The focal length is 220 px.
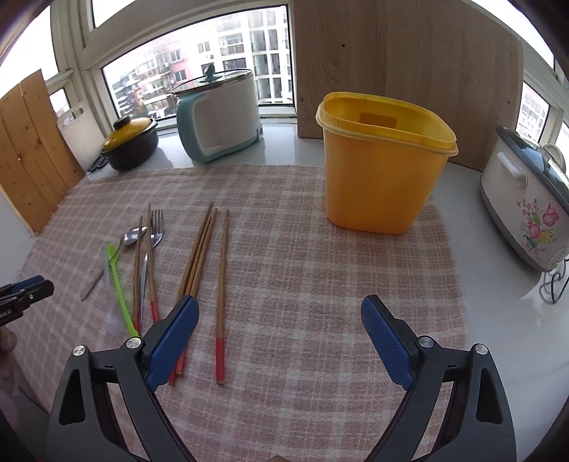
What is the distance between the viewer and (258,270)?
24.0 centimetres

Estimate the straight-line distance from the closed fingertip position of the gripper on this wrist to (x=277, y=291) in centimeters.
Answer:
9.6

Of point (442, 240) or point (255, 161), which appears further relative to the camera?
point (255, 161)

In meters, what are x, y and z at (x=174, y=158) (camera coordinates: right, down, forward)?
(-0.237, -0.174, 0.426)

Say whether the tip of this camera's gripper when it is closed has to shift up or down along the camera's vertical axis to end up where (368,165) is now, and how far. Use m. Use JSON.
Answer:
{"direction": "up", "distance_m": 0.101}

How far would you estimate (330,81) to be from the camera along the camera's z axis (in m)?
0.33

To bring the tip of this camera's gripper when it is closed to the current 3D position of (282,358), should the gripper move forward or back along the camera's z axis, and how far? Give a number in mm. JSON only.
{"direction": "forward", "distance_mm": 50}

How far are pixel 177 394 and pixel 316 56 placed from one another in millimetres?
537

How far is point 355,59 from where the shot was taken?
28.7cm

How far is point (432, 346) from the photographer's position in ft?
0.20

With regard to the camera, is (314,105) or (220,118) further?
(314,105)

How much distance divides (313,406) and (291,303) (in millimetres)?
106

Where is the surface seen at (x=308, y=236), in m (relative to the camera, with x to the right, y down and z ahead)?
(0.034, 0.000, 0.263)

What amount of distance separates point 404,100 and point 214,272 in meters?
0.45

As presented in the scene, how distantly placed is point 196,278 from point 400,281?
230 mm

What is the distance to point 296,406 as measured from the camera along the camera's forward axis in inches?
5.86

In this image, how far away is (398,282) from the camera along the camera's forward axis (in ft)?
0.70

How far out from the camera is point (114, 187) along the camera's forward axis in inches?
15.24

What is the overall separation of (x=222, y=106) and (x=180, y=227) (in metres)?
0.22

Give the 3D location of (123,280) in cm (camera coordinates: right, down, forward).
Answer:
(-21.5, 6.1, 24.0)

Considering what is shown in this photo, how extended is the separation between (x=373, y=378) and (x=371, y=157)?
19.9cm

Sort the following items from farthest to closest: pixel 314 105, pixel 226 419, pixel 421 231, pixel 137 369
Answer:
pixel 314 105
pixel 421 231
pixel 226 419
pixel 137 369

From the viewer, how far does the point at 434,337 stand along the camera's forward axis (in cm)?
16.8

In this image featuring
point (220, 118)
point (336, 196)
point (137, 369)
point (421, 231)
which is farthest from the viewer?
point (220, 118)

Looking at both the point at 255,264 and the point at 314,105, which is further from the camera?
the point at 314,105

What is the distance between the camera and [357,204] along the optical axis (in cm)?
22.7

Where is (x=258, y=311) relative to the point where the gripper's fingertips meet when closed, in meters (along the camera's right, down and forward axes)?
(-0.023, 0.039, 0.081)
